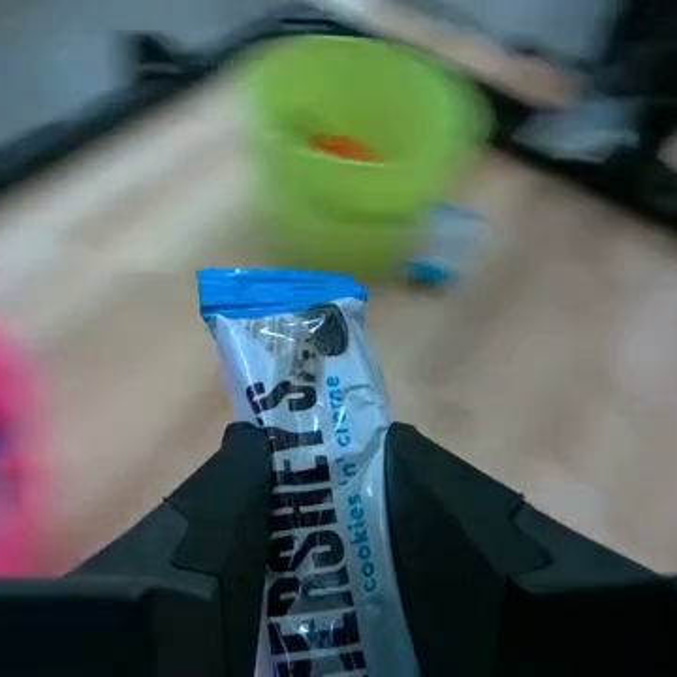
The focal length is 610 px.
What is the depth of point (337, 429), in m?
0.102
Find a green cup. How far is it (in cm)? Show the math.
Position in the image: (335, 85)
Endpoints: (366, 40), (366, 273)
Span in pixels = 273 - 40 = 233 px
Real span ≈ 16.2 cm
Depth = focal length × real span / span in pixels = 610 × 16.2 / 233 = 42.4 cm
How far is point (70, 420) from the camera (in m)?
0.351
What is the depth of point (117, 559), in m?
0.061
